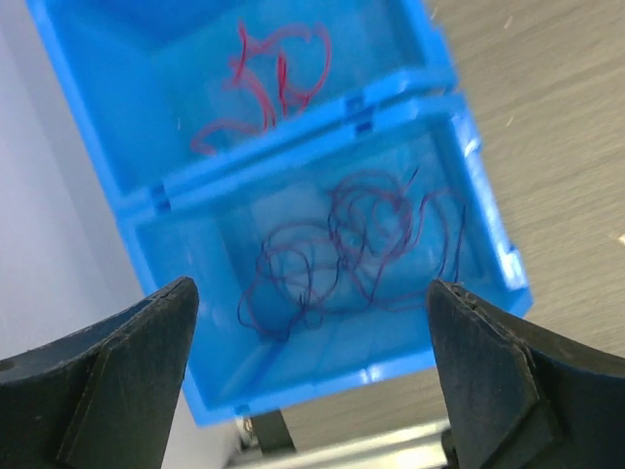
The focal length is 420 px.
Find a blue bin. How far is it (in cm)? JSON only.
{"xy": [267, 366], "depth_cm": 32.0}
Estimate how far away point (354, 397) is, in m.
0.38
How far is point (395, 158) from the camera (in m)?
0.34
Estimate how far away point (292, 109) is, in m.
0.35
